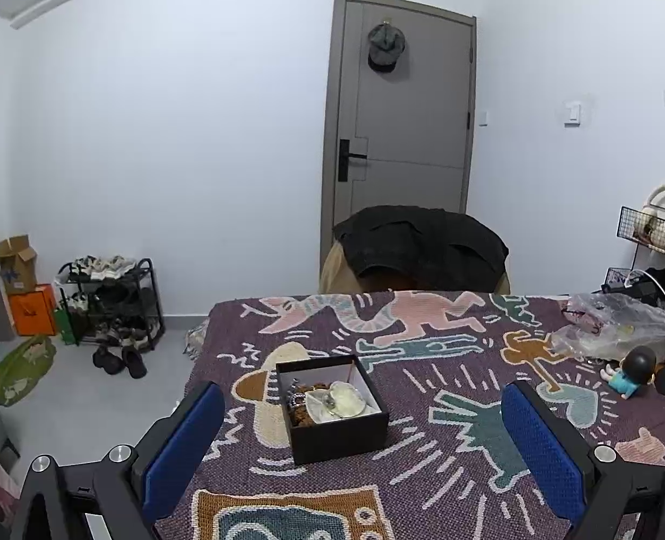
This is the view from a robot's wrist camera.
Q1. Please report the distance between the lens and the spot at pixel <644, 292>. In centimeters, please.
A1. About 45 cm.

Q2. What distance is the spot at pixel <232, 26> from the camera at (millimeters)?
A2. About 1408 mm.

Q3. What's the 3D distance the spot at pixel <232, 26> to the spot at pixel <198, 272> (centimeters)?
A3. About 144 cm.

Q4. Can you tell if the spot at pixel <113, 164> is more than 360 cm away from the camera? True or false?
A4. False.

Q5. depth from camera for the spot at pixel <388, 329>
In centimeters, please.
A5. About 60 cm.

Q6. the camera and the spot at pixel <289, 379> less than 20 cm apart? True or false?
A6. False.

